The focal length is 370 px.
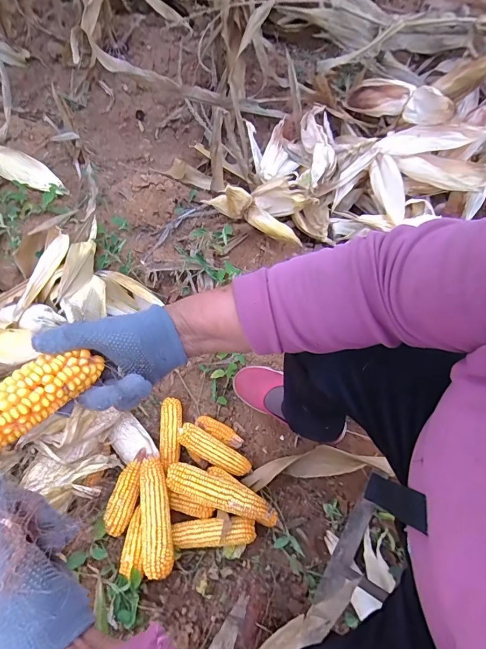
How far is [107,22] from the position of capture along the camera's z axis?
138.3cm

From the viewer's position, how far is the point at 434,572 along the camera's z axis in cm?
30.0

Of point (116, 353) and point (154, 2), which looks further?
point (154, 2)

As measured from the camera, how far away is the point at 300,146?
3.235 feet

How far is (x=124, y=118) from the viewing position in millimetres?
1318

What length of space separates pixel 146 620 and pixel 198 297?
0.551 meters

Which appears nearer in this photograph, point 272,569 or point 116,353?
point 116,353

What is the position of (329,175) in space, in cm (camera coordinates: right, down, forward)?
(20.7, -35.9, 88.9)

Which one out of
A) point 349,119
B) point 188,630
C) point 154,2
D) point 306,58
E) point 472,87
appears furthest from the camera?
point 154,2

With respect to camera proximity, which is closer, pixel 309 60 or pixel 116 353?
pixel 116 353

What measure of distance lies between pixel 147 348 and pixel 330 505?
59.6 centimetres

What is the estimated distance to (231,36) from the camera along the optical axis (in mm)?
1169

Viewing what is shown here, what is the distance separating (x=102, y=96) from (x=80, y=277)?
987 mm

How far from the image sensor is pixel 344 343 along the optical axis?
37.0cm

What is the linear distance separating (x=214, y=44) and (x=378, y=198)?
2.698ft

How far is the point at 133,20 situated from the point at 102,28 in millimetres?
166

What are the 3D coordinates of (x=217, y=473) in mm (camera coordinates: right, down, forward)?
(-51, 294, 732)

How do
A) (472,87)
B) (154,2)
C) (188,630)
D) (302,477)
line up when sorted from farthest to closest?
(154,2) > (472,87) > (302,477) > (188,630)

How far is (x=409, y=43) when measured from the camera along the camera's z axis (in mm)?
1063

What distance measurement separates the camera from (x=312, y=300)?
13.87 inches

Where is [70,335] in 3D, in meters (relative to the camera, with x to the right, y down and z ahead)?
(-0.142, 0.009, 0.298)

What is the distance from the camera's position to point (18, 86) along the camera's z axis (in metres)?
1.419

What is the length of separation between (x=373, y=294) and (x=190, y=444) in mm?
517
